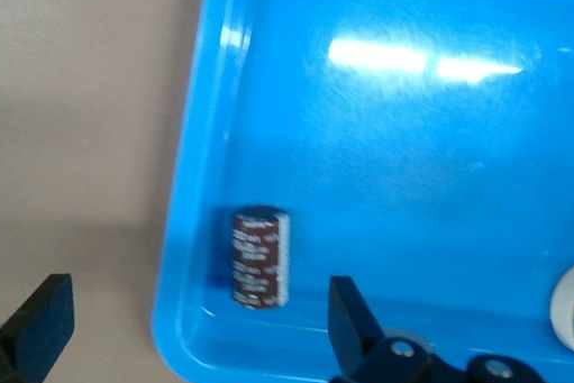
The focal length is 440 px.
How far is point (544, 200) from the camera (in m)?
0.249
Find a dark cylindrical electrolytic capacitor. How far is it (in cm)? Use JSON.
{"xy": [261, 226], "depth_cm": 20.9}
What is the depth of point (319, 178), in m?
0.239
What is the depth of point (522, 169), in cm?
24.6
